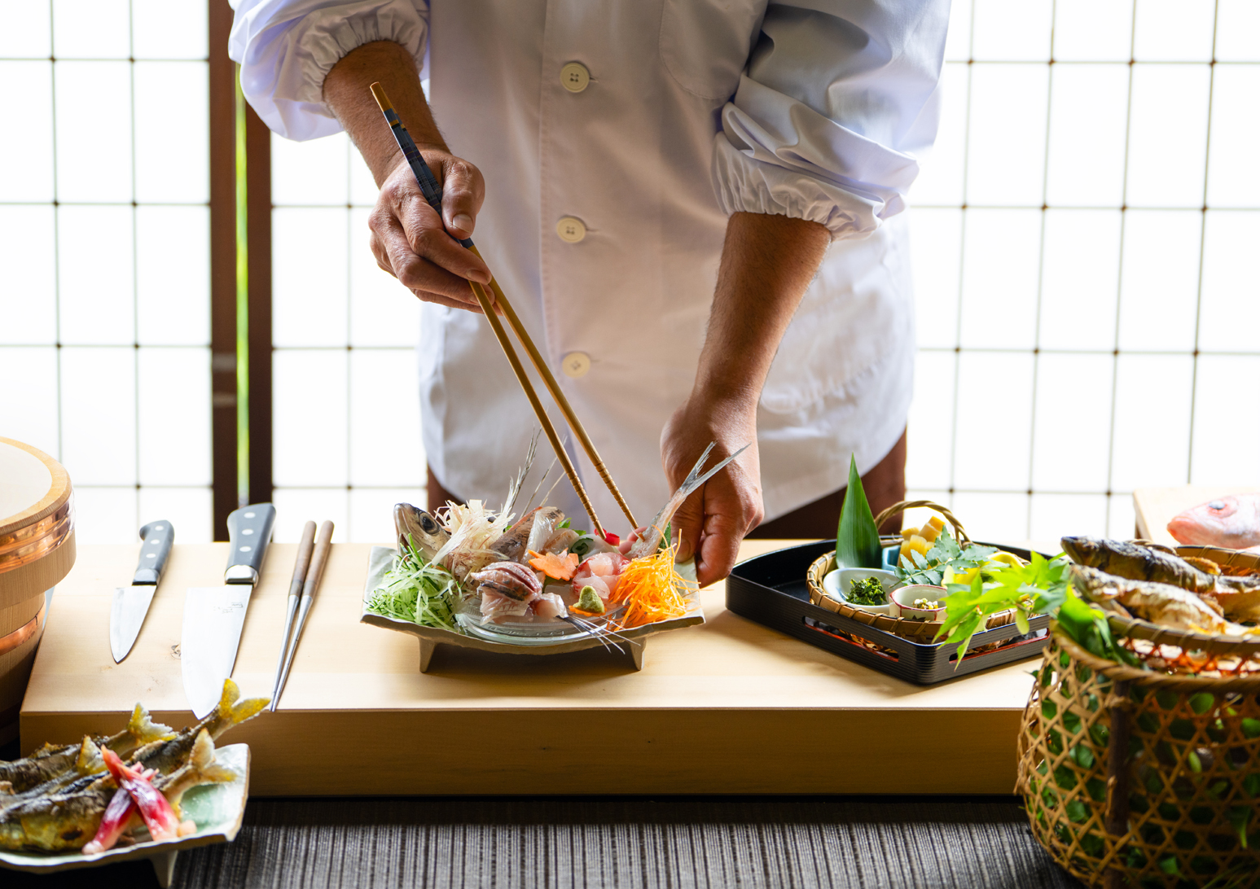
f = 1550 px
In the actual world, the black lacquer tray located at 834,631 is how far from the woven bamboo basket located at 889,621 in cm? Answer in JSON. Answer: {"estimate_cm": 4.5}
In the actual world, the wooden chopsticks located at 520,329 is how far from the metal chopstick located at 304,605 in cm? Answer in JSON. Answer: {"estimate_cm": 23.9}
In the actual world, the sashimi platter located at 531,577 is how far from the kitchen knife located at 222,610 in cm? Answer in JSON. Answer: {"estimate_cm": 23.3}
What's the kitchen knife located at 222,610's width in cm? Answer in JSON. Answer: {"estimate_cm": 4.0}
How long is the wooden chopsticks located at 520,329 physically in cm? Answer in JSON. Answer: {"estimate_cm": 35.0}
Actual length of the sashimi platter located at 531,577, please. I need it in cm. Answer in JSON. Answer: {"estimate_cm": 21.1}
